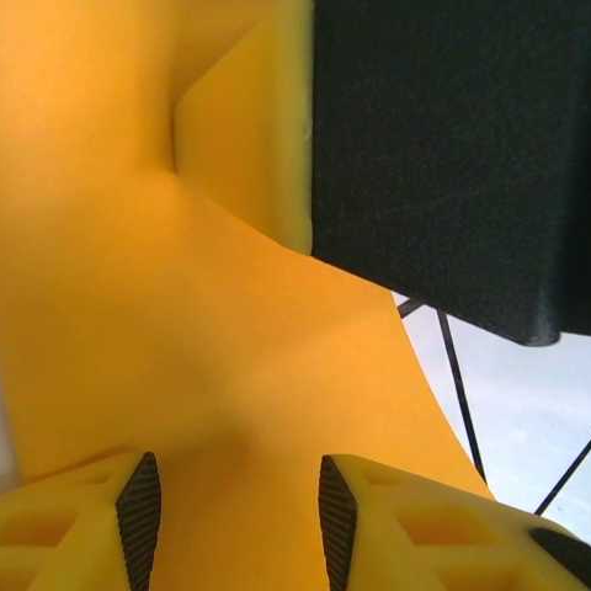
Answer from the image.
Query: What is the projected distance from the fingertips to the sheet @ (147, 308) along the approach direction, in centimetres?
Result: 1.5 centimetres
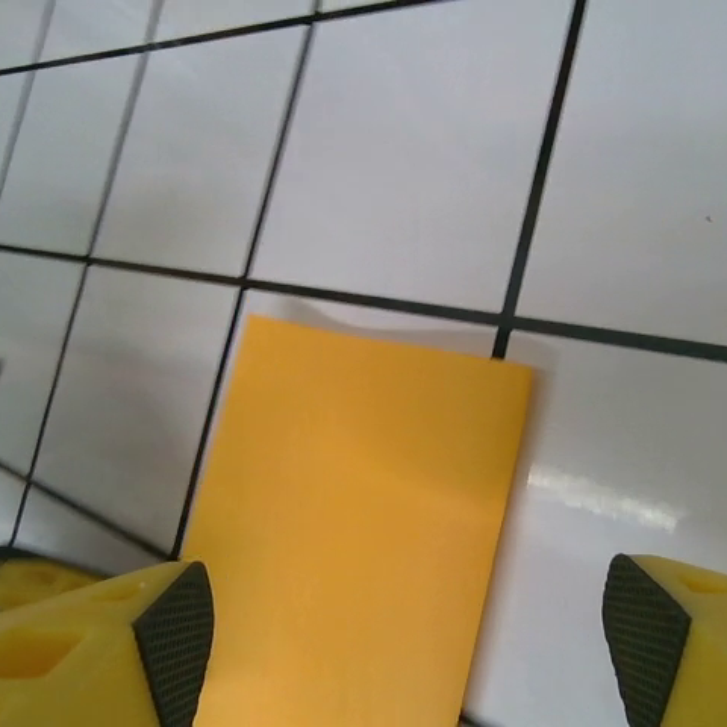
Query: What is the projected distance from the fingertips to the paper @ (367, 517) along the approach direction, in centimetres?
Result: 6.6 centimetres
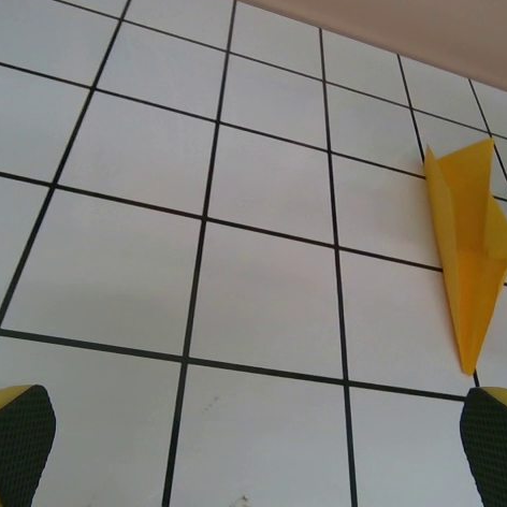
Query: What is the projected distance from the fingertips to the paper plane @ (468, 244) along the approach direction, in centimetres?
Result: 23.9 centimetres
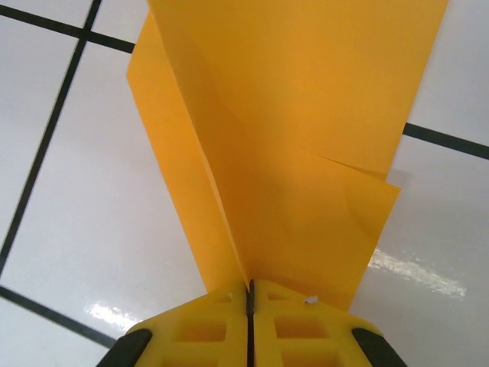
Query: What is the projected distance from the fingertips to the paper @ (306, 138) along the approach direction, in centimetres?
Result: 2.6 centimetres
